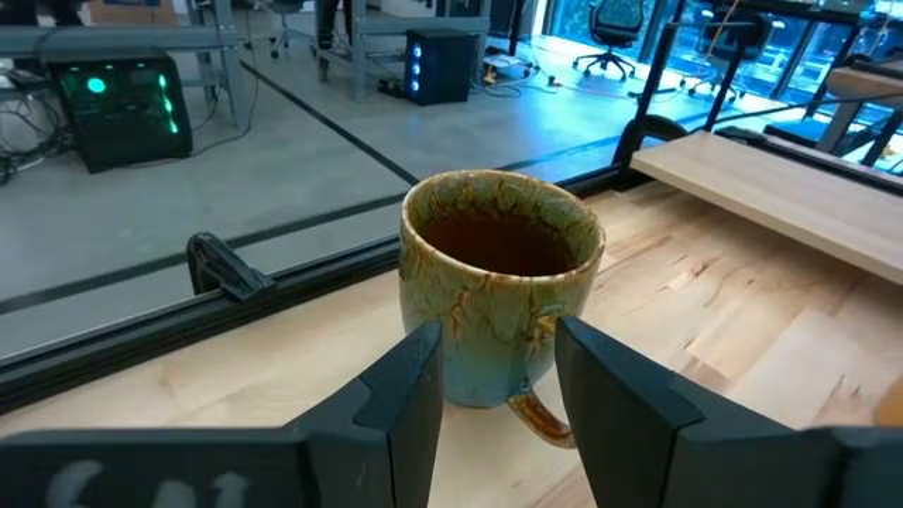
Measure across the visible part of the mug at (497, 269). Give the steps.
Real size ≈ 13.0 cm
Edges: (476, 407), (512, 172)
Size in the image = √((512 − 476)² + (407 − 172)²) = 238 px
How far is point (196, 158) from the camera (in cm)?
223.8
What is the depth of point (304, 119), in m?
2.841
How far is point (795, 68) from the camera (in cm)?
392.0
